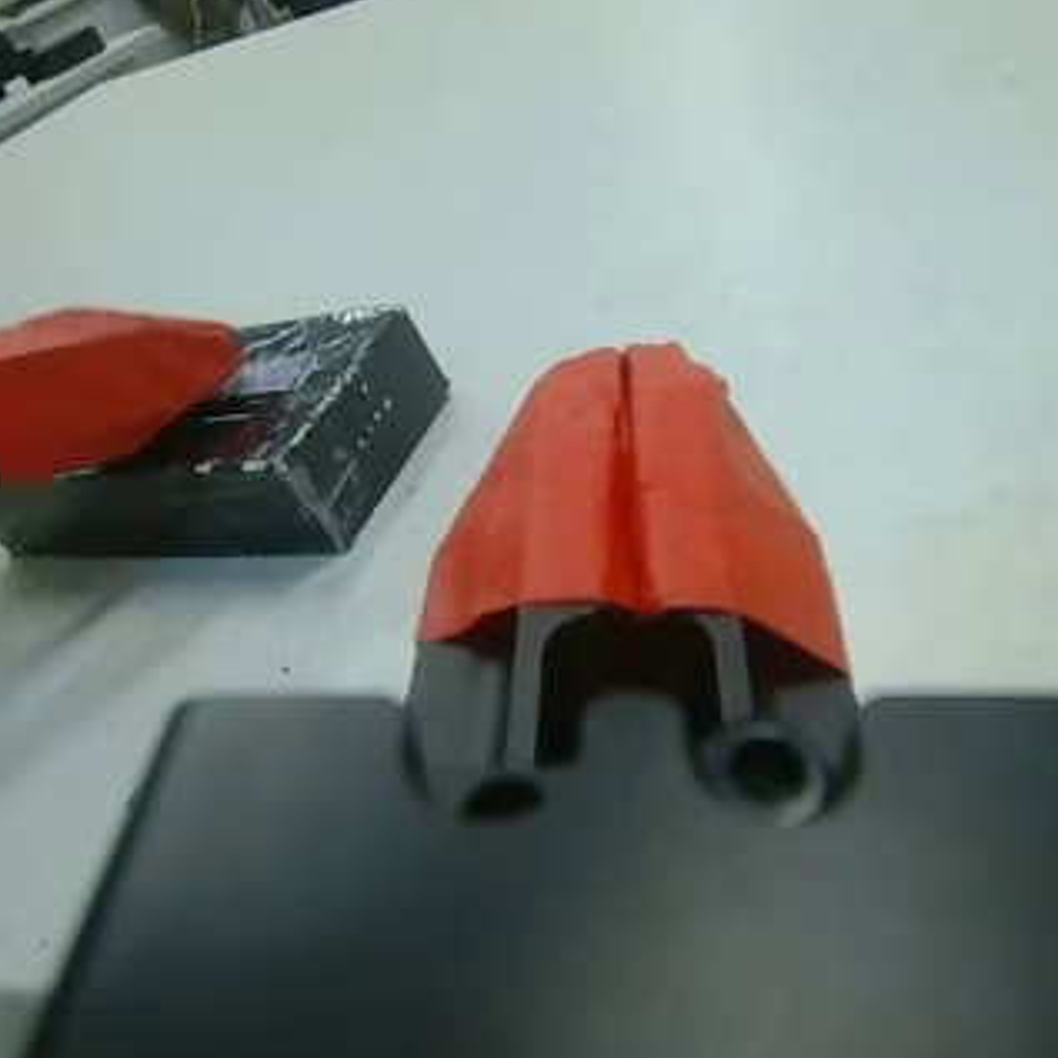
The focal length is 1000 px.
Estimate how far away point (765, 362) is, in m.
0.207
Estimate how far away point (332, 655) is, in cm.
18.1
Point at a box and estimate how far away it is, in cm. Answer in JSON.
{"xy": [288, 458], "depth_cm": 19.5}
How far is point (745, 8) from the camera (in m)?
0.399
